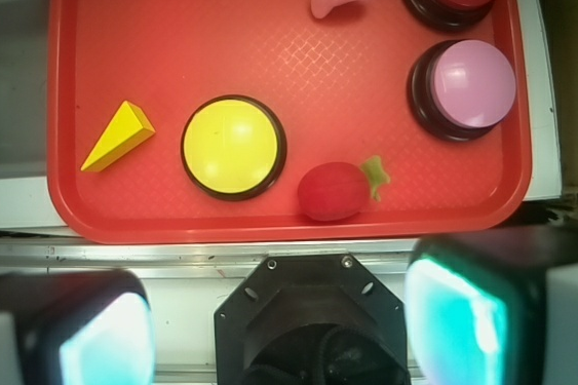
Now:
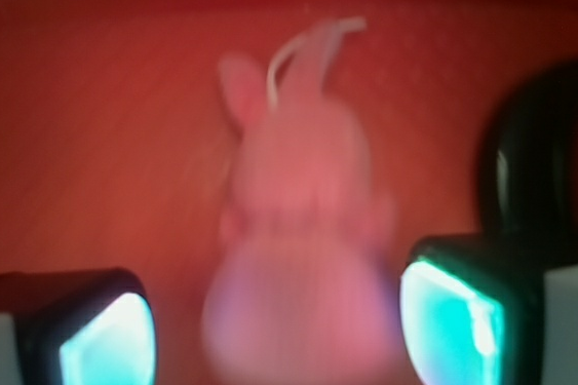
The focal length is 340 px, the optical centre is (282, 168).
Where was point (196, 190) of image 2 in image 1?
out of view
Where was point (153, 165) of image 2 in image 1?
out of view
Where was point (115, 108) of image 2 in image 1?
out of view
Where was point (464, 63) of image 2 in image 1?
out of view
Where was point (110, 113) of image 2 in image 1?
out of view
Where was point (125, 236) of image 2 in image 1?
out of view
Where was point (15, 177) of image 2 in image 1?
out of view
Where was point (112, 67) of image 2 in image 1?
out of view
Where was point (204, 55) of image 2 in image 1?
out of view
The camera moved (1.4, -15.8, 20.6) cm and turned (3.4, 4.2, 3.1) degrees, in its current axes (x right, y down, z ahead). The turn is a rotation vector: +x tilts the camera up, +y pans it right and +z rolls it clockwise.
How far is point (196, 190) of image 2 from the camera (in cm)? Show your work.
In image 1: out of view, so can't triangulate
Depth by eye ≈ 9.8 cm
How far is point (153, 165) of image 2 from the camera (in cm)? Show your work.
In image 1: out of view, so can't triangulate
Depth by eye ≈ 9.8 cm
